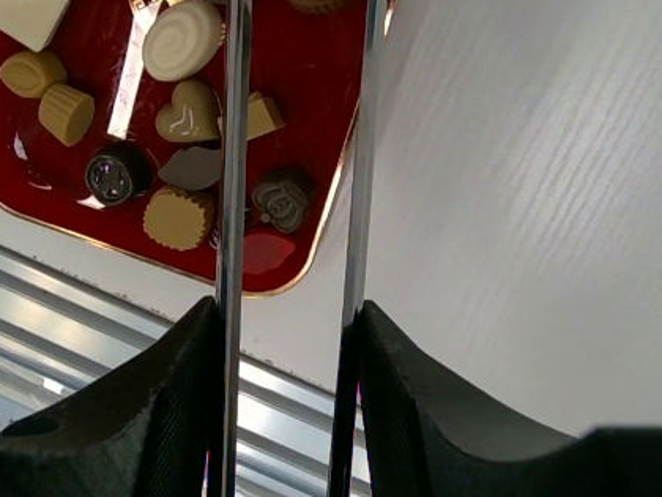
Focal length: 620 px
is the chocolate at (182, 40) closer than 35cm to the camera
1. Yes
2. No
1. Yes

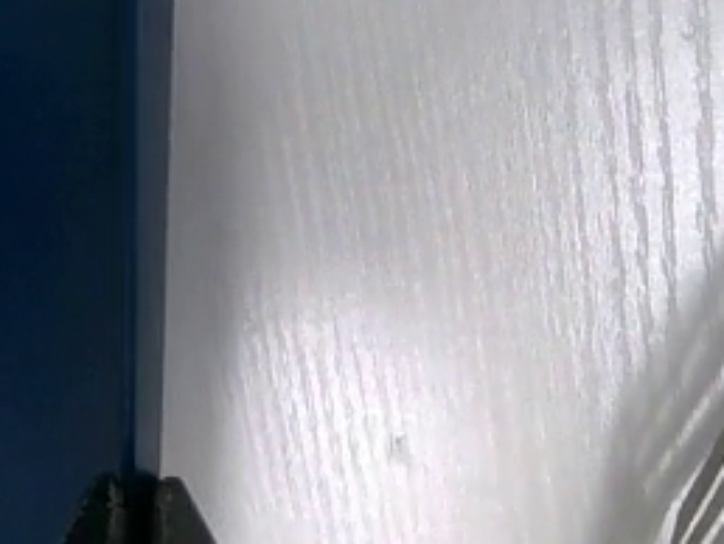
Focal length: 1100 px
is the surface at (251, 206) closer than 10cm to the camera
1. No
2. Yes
1. No

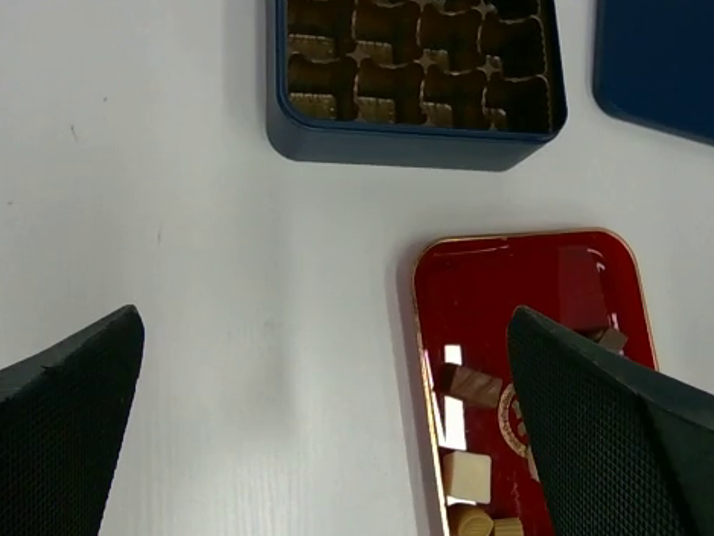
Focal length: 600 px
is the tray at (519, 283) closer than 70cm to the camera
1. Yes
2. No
1. Yes

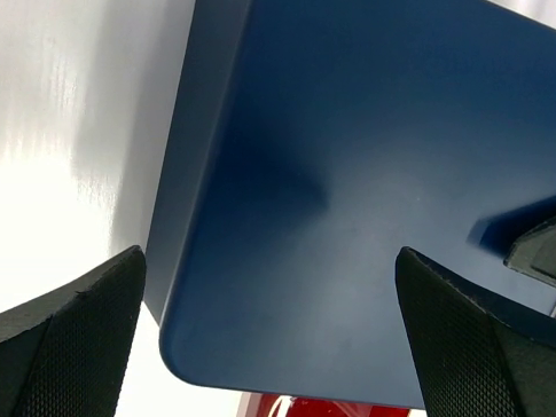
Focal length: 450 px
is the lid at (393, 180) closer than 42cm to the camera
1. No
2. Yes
2. Yes

